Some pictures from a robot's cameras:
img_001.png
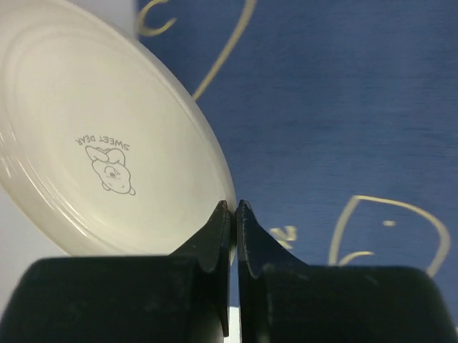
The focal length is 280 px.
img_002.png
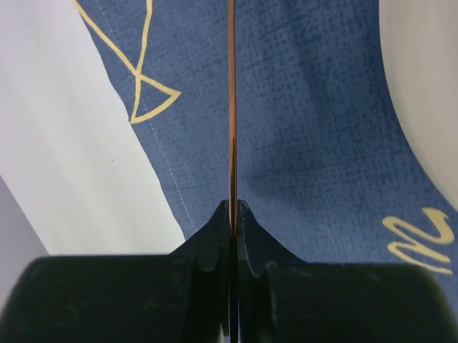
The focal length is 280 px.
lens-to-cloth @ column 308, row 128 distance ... 126 millimetres
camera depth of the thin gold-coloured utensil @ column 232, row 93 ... 138 millimetres
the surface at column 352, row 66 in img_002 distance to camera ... 106 millimetres
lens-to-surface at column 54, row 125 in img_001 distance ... 175 millimetres
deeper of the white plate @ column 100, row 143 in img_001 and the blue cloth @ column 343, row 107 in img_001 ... the blue cloth
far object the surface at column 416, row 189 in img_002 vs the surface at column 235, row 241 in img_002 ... the surface at column 416, row 189 in img_002
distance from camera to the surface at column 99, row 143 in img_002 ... 224 millimetres
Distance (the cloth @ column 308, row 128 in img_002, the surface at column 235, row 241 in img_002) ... 63 millimetres
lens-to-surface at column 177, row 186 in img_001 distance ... 162 millimetres
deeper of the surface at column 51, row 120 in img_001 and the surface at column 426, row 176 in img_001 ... the surface at column 426, row 176 in img_001
